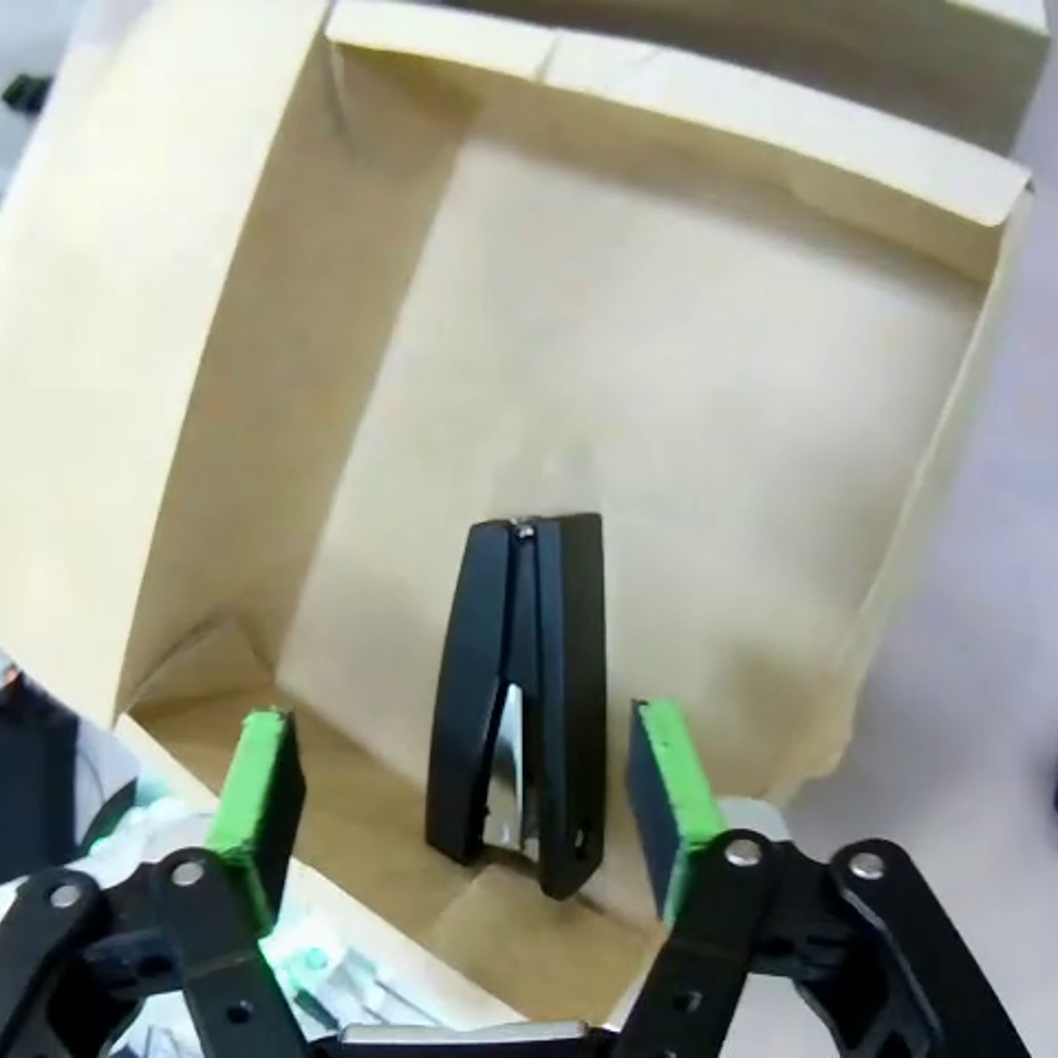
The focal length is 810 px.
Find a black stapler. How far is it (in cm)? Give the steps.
Position in the image: (516, 770)
Edge pixels: (437, 706), (605, 706)
Size in the image = 605 - 437 = 168 px
True size ~ 5.2 cm
Distance from the camera = focal length * true size / size in the image = 810 * 5.2 / 168 = 25.1 cm
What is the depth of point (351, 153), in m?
0.222
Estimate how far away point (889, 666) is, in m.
0.204
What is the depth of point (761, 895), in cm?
9.7
